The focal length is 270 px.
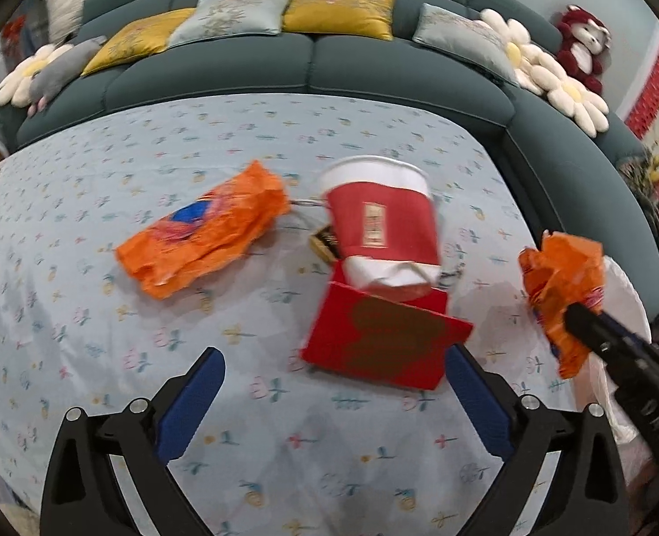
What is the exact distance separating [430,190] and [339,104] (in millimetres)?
192

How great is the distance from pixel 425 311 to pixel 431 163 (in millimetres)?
219

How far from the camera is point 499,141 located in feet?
2.49

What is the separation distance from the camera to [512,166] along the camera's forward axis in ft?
2.36

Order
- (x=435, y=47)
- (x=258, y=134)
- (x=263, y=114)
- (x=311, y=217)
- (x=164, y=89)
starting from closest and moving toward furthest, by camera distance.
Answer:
(x=311, y=217), (x=258, y=134), (x=263, y=114), (x=164, y=89), (x=435, y=47)

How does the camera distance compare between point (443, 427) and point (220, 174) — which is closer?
point (443, 427)

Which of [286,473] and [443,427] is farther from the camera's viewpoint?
[443,427]

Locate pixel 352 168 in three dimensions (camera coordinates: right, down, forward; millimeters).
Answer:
(15, -63, 166)

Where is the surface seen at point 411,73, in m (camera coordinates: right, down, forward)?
(0.238, -0.572, 0.629)

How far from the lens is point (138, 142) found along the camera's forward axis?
0.27 meters

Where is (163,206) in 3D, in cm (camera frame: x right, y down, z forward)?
(-15.7, -5.8, 21.9)

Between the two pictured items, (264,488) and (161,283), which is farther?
(161,283)

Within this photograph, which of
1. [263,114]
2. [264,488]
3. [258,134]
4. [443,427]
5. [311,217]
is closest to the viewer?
[264,488]

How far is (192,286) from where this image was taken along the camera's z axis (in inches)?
7.26

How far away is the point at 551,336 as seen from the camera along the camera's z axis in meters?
0.12

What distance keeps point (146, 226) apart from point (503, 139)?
1016 mm

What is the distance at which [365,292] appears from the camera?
0.464ft

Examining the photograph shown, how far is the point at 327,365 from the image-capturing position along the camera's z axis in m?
0.15

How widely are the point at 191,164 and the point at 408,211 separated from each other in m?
0.23

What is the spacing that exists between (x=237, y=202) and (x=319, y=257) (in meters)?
0.08

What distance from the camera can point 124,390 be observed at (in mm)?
136

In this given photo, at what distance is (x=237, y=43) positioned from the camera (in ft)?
1.96

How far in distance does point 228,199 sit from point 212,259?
5.4cm
